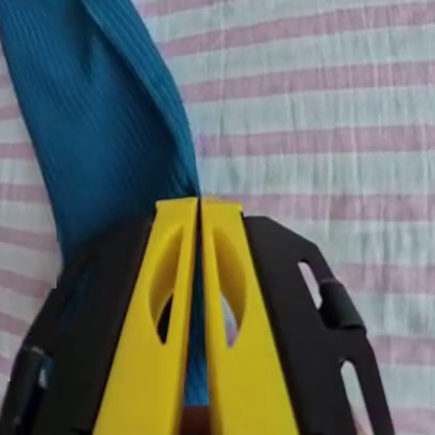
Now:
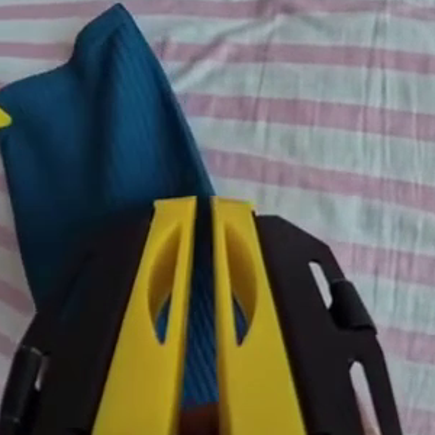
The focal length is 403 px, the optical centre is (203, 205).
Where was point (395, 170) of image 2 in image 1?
out of view
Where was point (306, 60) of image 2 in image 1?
out of view
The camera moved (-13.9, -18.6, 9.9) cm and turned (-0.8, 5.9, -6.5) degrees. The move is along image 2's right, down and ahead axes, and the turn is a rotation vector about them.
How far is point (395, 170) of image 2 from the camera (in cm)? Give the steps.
Match in image 1: out of view, so can't triangulate
Depth by eye ≈ 18.7 cm
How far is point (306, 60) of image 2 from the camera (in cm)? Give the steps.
Match in image 1: out of view, so can't triangulate
Depth by eye ≈ 21.4 cm
